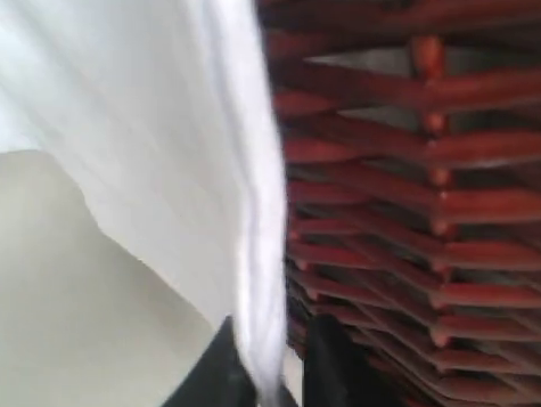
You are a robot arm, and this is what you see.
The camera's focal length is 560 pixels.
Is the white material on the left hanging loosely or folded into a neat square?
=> It is hanging loosely rather than folded into a neat square.
how far away is point [361, 87] from the camera in this shot
In cm, please. Reply in plain English.
=> Around 9.8cm.
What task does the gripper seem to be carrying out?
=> It seems to be moving a piece of white cloth into or out of a basket.
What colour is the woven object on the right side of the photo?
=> Reddish brown
